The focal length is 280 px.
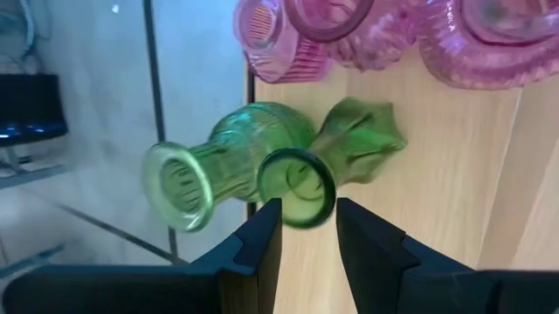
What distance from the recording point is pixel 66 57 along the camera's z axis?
6.148 ft

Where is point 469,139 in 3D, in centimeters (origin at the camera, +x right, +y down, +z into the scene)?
(13.1, -1.5, 19.7)

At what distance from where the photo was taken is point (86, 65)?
70.75 inches

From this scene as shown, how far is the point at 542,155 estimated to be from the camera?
211 millimetres

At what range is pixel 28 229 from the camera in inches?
115.25

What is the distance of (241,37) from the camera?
16.5 cm

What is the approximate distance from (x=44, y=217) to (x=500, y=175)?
11.642 ft

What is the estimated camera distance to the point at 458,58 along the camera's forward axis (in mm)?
106

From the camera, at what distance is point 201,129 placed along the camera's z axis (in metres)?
1.466

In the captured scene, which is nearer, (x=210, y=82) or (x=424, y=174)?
(x=424, y=174)

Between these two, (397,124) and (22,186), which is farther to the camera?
(22,186)

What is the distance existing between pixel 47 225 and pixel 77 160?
3.642 feet

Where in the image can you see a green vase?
(301, 185)

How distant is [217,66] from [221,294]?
139.1 cm

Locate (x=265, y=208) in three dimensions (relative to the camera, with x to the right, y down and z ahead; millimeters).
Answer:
(-5, 16, 94)

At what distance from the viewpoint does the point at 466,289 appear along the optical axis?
4.2 cm

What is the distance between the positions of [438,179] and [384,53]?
0.114m
